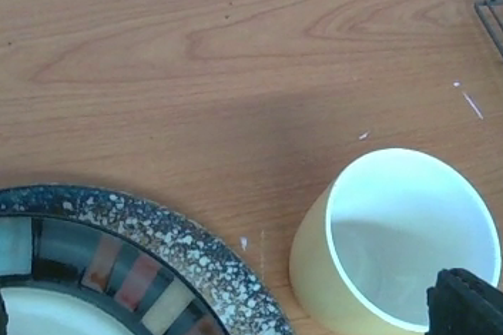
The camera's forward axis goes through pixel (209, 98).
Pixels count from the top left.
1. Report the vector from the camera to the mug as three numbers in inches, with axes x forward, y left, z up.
(12.0, -4.1, -2.6)
